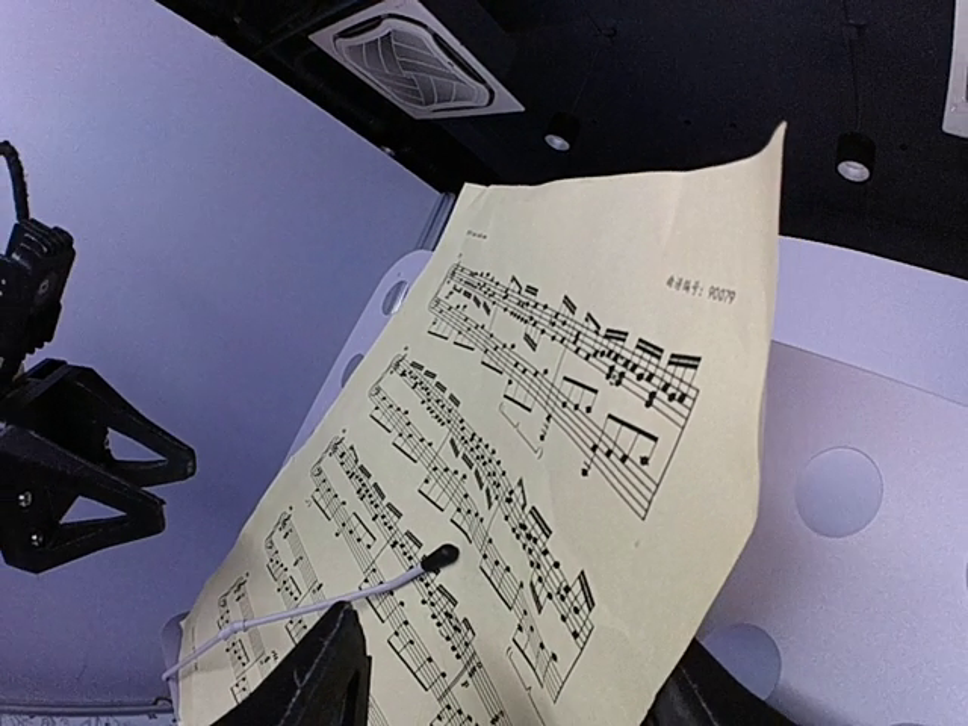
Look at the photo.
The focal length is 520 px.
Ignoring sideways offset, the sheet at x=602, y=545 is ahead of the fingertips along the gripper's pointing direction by 0.01 m.
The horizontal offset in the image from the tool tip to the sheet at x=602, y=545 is 0.02 m to the right.
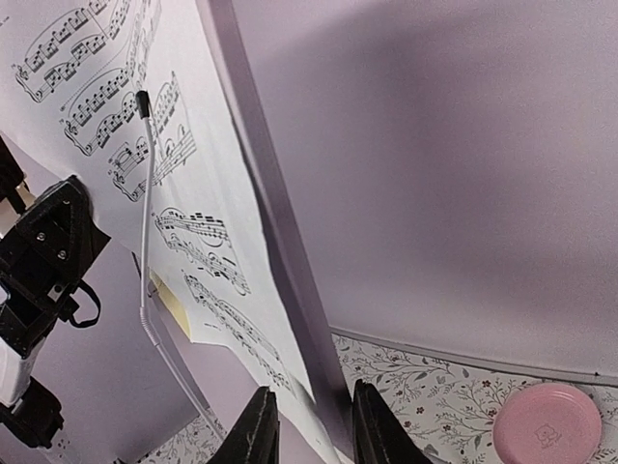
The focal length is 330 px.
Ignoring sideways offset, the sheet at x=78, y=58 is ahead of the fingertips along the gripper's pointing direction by 0.10 m.
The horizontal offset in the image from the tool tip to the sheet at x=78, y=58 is 0.13 m to the left.
